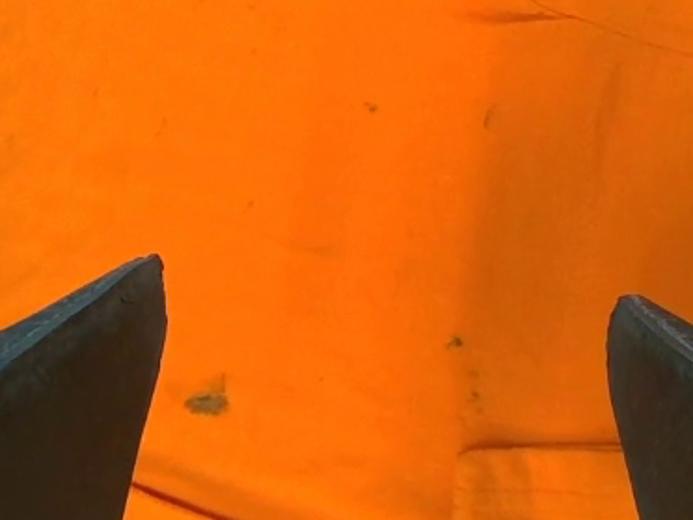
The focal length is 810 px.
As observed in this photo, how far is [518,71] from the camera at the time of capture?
26.8cm

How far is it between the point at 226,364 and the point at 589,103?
0.554ft

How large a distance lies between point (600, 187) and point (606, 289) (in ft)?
0.109

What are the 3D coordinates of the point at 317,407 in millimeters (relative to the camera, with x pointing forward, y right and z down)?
(303, -10, 54)

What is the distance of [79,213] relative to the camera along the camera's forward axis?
1.175 feet

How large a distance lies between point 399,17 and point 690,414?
8.43 inches

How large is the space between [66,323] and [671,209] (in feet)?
0.633

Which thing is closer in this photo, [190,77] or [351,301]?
[351,301]

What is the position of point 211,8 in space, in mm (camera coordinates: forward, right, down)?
(328, -55, -103)

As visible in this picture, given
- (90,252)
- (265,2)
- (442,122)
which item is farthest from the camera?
(90,252)

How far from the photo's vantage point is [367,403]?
29.3cm

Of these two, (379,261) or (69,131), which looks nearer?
(379,261)

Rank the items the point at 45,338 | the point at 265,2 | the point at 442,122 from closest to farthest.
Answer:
1. the point at 45,338
2. the point at 442,122
3. the point at 265,2

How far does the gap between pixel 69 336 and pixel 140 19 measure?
262mm

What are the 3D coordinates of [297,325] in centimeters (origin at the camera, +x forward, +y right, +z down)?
(30.7, -1.8, 2.4)

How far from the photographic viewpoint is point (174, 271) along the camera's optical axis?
0.333m

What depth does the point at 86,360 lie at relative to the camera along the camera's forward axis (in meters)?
0.117

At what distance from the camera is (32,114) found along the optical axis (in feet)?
1.228

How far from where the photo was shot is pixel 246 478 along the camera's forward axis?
12.49 inches

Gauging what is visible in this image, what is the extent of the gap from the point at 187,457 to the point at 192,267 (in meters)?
0.076

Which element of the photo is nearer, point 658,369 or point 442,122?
point 658,369

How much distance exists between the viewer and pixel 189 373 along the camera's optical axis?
1.083 ft

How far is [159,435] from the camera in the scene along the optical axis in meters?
0.337
